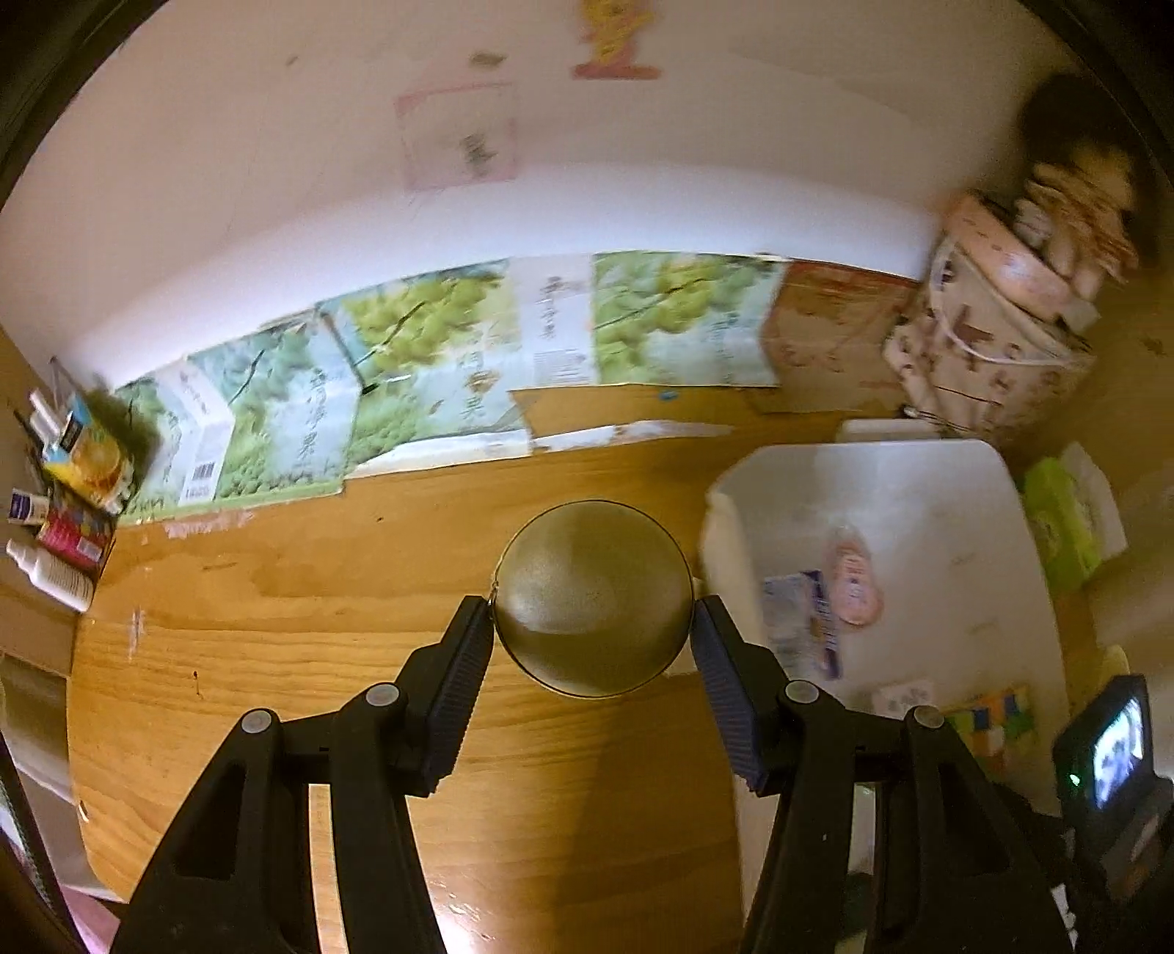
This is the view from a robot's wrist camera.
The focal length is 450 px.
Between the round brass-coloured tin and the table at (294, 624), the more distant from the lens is the table.
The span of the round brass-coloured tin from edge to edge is 5 cm.
